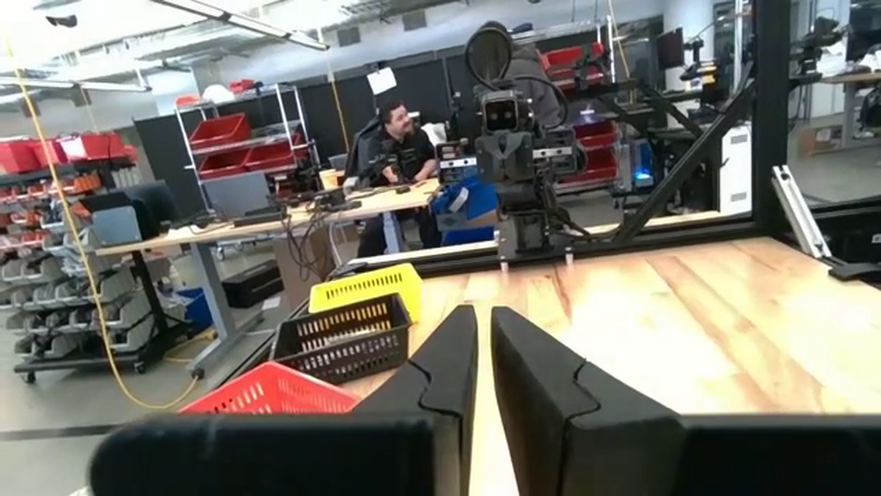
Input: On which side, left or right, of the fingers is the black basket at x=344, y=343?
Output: left
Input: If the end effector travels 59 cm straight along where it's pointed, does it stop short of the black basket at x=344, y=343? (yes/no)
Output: no
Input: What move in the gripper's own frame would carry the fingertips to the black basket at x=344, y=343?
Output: 11.7 cm left, 19.8 cm down, 31.6 cm forward
